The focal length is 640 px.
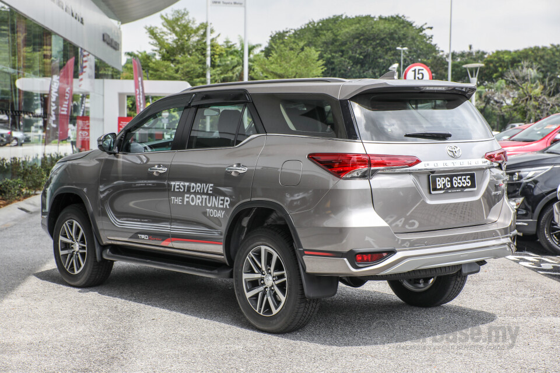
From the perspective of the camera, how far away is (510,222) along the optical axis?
4785 mm

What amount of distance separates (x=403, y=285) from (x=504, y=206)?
49.1 inches

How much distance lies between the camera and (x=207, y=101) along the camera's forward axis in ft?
17.5

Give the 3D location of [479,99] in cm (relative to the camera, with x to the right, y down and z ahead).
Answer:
(2292, -997, 7344)

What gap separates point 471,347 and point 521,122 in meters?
73.1

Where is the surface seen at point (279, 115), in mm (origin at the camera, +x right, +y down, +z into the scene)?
(-2, -527, 4711)

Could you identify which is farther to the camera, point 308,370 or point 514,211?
point 514,211

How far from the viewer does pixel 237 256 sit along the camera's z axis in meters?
4.78

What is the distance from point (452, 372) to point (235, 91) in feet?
8.68

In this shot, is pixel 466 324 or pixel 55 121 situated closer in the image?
pixel 466 324

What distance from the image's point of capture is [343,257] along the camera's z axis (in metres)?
4.10

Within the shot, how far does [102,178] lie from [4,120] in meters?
10.5

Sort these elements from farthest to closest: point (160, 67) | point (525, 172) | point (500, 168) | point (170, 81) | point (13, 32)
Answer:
1. point (160, 67)
2. point (170, 81)
3. point (13, 32)
4. point (525, 172)
5. point (500, 168)

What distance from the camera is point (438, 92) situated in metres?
4.62

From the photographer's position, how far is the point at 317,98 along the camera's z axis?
14.7ft

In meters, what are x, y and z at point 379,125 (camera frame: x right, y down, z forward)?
(0.67, -0.41, 4.27)

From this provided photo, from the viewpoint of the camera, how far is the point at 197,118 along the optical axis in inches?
212

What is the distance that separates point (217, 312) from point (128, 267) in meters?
2.45

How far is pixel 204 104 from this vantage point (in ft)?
17.5

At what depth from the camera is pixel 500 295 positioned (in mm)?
5883

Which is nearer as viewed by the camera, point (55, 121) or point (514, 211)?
point (514, 211)

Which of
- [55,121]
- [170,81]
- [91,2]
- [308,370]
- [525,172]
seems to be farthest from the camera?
[170,81]

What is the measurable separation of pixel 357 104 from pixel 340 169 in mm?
493
